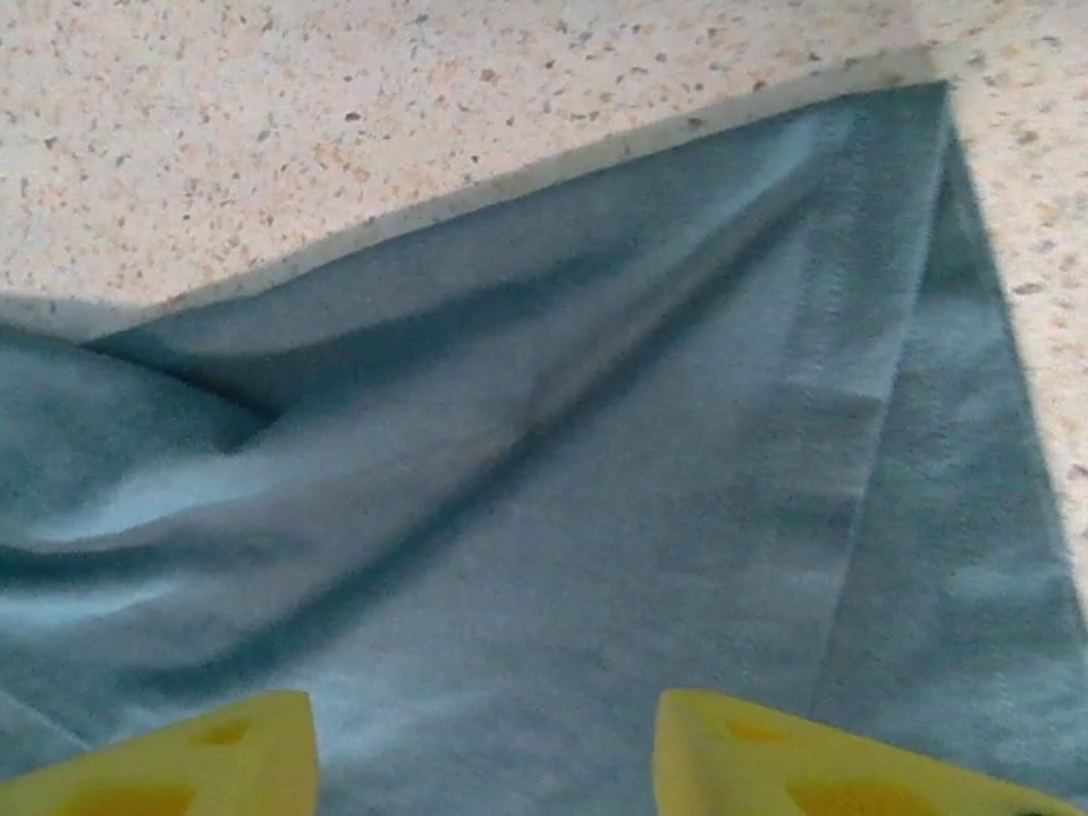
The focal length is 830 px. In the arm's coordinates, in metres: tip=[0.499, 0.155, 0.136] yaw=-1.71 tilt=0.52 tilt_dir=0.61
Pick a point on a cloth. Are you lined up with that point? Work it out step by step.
Cloth: pixel (633, 431)
Where the gripper would land: (659, 523)
Gap right in the picture ≈ -0.006 m
Gap up in the picture ≈ 0.023 m
Picture right, in the arm's axes = (cos(yaw), sin(yaw)) = (cos(-1.71), sin(-1.71)) = (-0.139, -0.990)
Picture up, in the arm's axes = (-sin(yaw), cos(yaw)) = (0.990, -0.139)
Move = gap right × picture right + gap up × picture up = -0.006 × (-0.139, -0.990) + 0.023 × (0.990, -0.139) = (0.024, 0.003) m
Goal = tip + move = (0.499, 0.155) + (0.024, 0.003) = (0.523, 0.158) m
Distance to move = √(0.024² + 0.003²) = 0.024 m
Lined up (within 0.02 m)? 0.024 ≥ 0.02, so no
